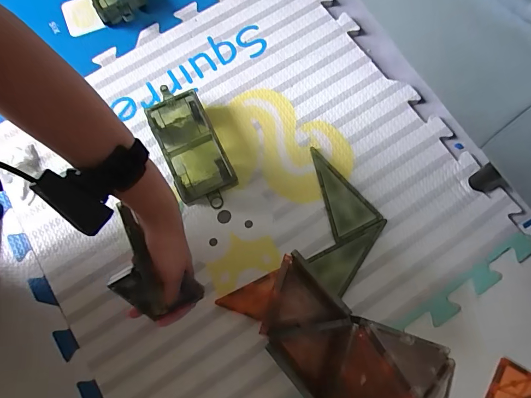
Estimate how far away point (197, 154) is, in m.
0.49
